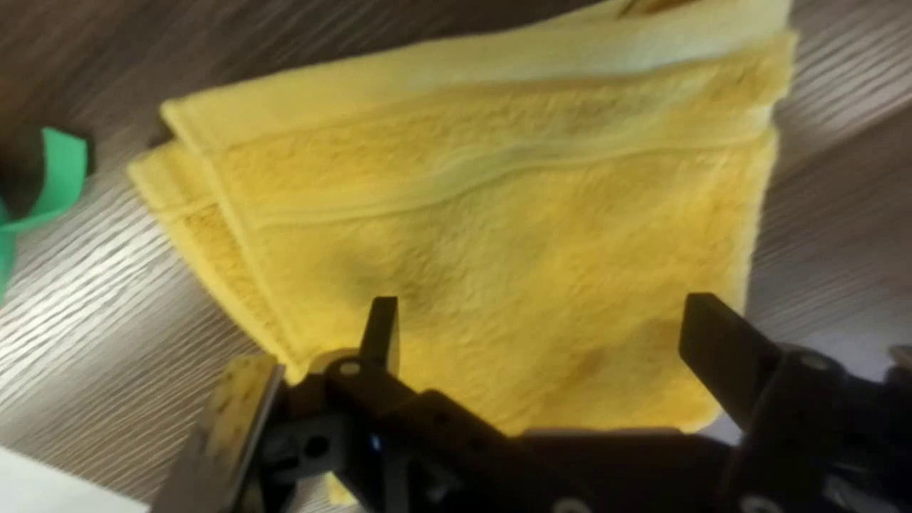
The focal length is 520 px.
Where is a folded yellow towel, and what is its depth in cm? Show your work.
Location: (499, 206)
Edges: (155, 216), (760, 216)
Size in pixels = 760 − 155 = 605 px
Actual size ≈ 17.9 cm
Distance = focal length × actual size / size in pixels = 520 × 17.9 / 605 = 15.4 cm
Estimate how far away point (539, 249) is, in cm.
16.2
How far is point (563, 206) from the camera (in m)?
0.156
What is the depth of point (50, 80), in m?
0.139
